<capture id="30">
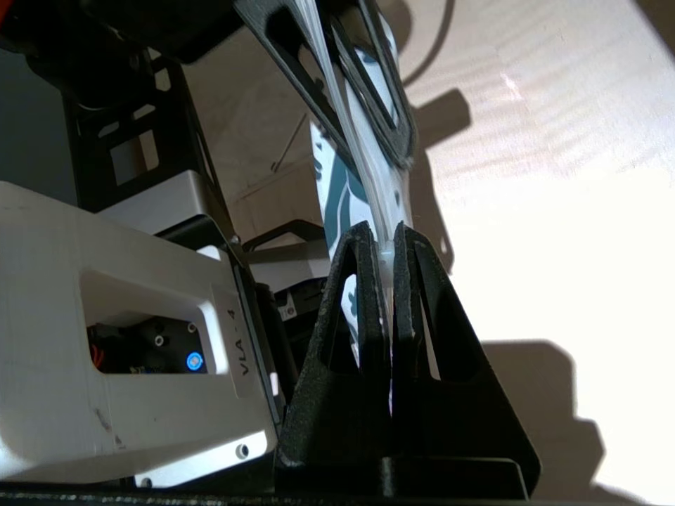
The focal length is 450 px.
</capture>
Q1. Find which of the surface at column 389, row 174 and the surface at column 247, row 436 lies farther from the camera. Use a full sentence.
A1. Given the surface at column 389, row 174 and the surface at column 247, row 436, the farther one from the lens is the surface at column 247, row 436.

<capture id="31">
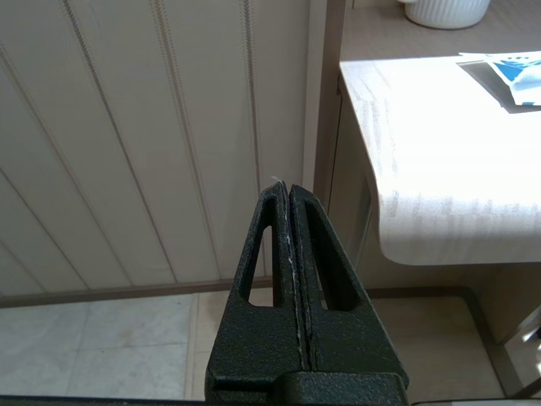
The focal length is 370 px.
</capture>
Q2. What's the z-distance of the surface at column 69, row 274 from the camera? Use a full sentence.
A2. The surface at column 69, row 274 sits 1.029 metres from the camera.

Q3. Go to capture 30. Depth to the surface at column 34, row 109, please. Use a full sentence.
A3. The camera's distance to the surface at column 34, row 109 comes out to 0.924 metres.

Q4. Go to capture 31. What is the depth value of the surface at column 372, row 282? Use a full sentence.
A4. Relative to the camera, the surface at column 372, row 282 sits at a depth of 1.109 metres.

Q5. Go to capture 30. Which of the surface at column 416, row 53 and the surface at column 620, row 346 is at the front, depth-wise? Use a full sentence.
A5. The nearer to the camera, of the surface at column 416, row 53 and the surface at column 620, row 346, is the surface at column 620, row 346.

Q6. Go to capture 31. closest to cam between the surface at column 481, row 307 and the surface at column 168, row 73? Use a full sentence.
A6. Of the surface at column 481, row 307 and the surface at column 168, row 73, the shallower in depth is the surface at column 168, row 73.

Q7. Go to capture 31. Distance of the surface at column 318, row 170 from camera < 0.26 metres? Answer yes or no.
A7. No.

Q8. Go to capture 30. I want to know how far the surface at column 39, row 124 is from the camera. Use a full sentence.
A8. The camera is separated from the surface at column 39, row 124 by 0.943 metres.

